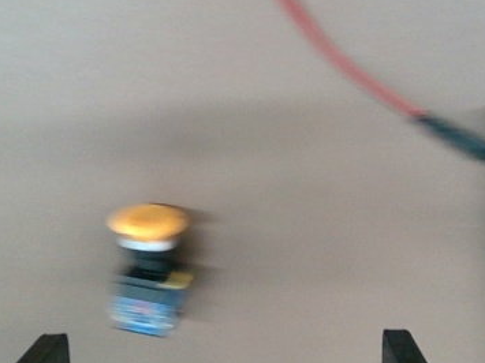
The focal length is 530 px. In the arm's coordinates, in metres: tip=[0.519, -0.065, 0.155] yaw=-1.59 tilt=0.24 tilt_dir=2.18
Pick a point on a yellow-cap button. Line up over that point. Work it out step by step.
Yellow-cap button: pixel (149, 268)
Spot straight below the gripper: (298, 185)
Error right in the picture ≈ -0.088 m
Error up in the picture ≈ -0.049 m
Picture right, in the arm's axes = (cos(yaw), sin(yaw)) = (cos(-1.59), sin(-1.59)) = (-0.019, -1.000)
Picture up, in the arm's axes = (-sin(yaw), cos(yaw)) = (1.000, -0.019)
Move = error right × picture right + error up × picture up = -0.088 × (-0.019, -1.000) + (-0.049) × (1.000, -0.019) = (-0.047, 0.089) m
New position = tip + move = (0.519, -0.065) + (-0.047, 0.089) = (0.472, 0.024) m
Distance to move = √((-0.047)² + 0.089²) = 0.101 m
Lined up already (within 0.02 m)? 0.101 ≥ 0.02, so no
